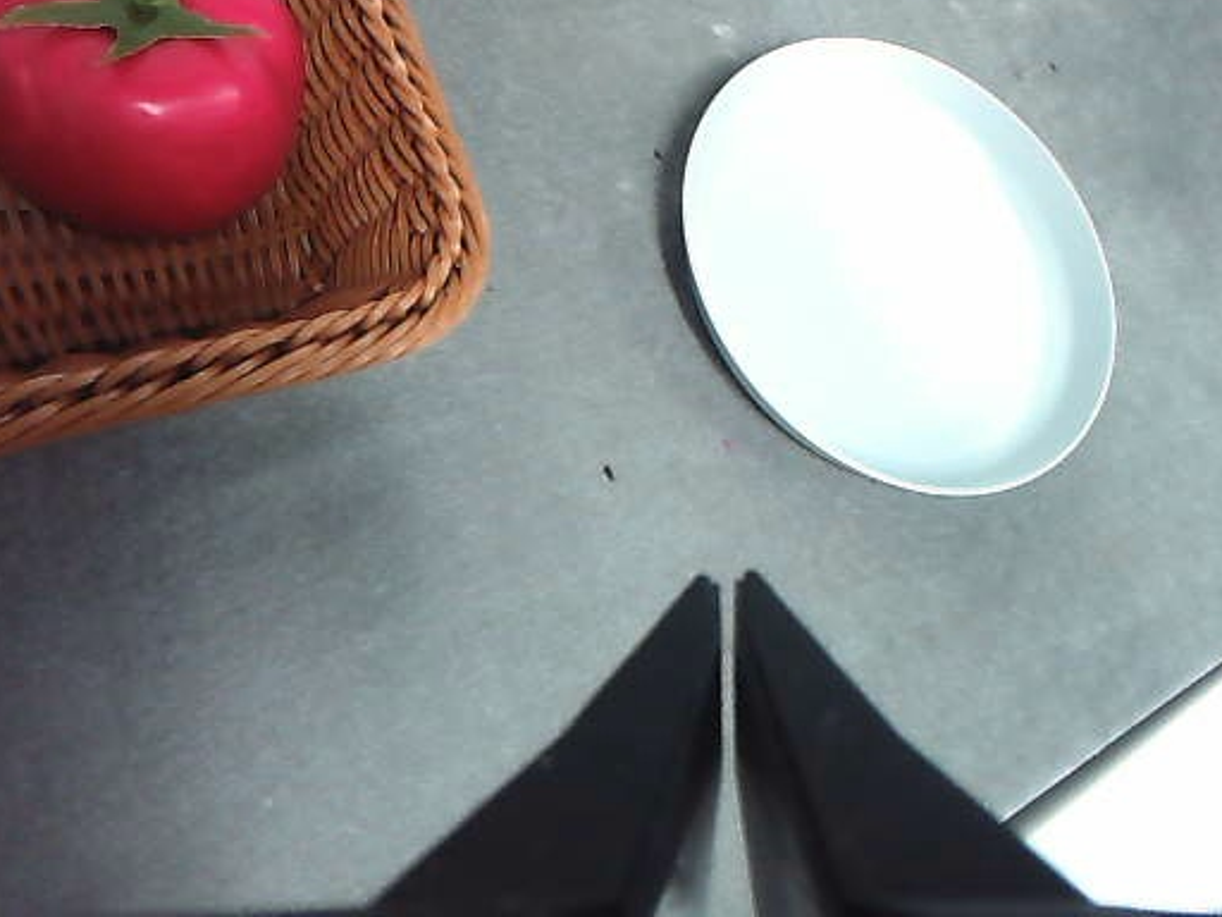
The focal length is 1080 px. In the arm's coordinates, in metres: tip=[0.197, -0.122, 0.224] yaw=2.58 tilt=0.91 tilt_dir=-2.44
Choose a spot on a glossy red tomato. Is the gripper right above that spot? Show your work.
Glossy red tomato: pixel (163, 139)
Going straight down, the gripper lands at: (456, 799)
Gap right in the image ≈ -0.095 m
Gap up in the image ≈ 0.129 m
Image right, in the arm's axes = (cos(yaw), sin(yaw)) = (cos(2.58), sin(2.58)) = (-0.846, 0.533)
Image up, in the arm's axes = (-sin(yaw), cos(yaw)) = (-0.533, -0.846)
Move = gap right × image right + gap up × image up = -0.095 × (-0.846, 0.533) + 0.129 × (-0.533, -0.846) = (0.012, -0.160) m
Goal = tip + move = (0.197, -0.122) + (0.012, -0.160) = (0.209, -0.282) m
Length of the move = √(0.012² + (-0.160)²) = 0.160 m
Lined up (within 0.02 m)? 0.160 ≥ 0.02, so no
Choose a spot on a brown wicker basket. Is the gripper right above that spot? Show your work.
Brown wicker basket: pixel (77, 330)
Going straight down, the gripper lands at: (456, 799)
Gap right in the image ≈ -0.116 m
Gap up in the image ≈ 0.110 m
Image right, in the arm's axes = (cos(yaw), sin(yaw)) = (cos(2.58), sin(2.58)) = (-0.846, 0.533)
Image up, in the arm's axes = (-sin(yaw), cos(yaw)) = (-0.533, -0.846)
Move = gap right × image right + gap up × image up = -0.116 × (-0.846, 0.533) + 0.110 × (-0.533, -0.846) = (0.040, -0.155) m
Goal = tip + move = (0.197, -0.122) + (0.040, -0.155) = (0.237, -0.277) m
Length of the move = √(0.040² + (-0.155)²) = 0.160 m
Lined up (within 0.02 m)? 0.160 ≥ 0.02, so no
